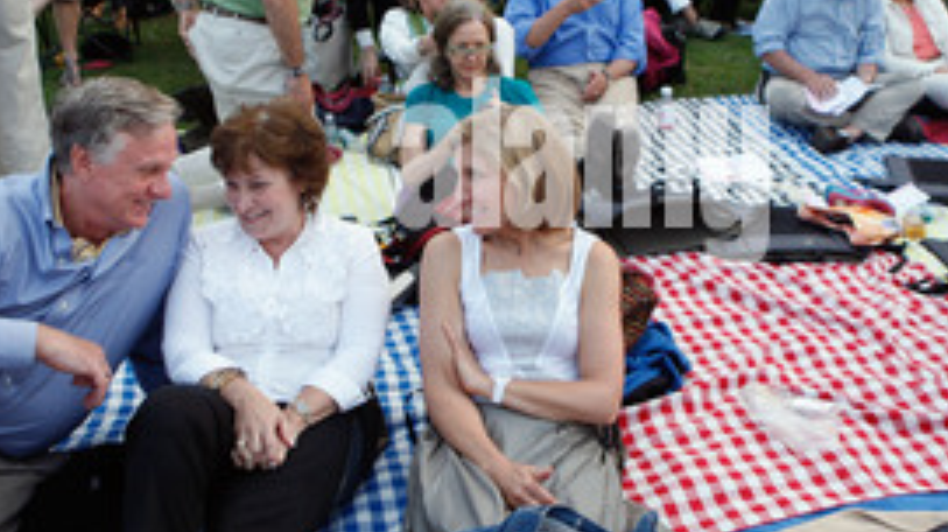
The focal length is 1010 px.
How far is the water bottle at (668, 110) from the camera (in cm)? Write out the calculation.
Opposite edges: (664, 86), (669, 133)
True span: about 28.1 cm
Span in pixels = sqrt((669 - 664)^2 + (133 - 86)^2) = 47 px
Distance from the camera = focal length * true span / span in pixels = 1010 * 28.1 / 47 = 603.9 cm
